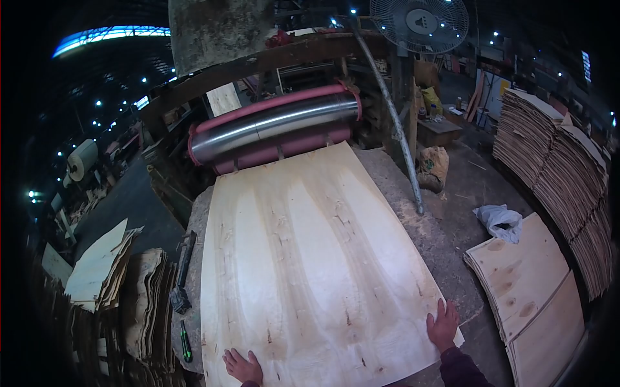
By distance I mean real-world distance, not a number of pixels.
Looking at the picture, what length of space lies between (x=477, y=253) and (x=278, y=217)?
1.548 m

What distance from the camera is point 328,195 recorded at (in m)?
0.946

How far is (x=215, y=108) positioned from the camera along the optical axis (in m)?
3.895

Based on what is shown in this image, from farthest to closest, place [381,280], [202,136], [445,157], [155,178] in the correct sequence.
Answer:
[445,157] → [202,136] → [155,178] → [381,280]

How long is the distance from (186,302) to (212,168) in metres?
1.091

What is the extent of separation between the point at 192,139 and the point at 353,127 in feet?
3.986

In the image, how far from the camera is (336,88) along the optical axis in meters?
1.209

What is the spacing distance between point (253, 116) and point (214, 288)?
3.261 feet

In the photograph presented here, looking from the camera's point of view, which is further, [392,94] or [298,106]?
[298,106]

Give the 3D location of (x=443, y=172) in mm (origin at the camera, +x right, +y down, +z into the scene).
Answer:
(1257, -250, 1775)

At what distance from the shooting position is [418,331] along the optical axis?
45.4 cm

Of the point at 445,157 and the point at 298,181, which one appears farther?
the point at 445,157

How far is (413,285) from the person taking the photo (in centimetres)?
57.3

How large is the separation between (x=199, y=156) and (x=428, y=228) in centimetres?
133.0

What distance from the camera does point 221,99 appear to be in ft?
12.968

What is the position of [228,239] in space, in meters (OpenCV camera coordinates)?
(-0.435, 0.197, 0.832)

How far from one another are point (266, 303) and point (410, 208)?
0.719 metres

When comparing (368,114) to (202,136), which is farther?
(368,114)

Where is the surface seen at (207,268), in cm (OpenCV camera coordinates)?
(-49.5, 31.0, 71.3)

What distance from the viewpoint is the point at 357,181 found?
0.989 meters

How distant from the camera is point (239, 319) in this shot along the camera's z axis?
0.564m

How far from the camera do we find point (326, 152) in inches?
47.34

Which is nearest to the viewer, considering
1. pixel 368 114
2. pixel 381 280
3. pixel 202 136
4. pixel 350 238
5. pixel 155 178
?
pixel 381 280
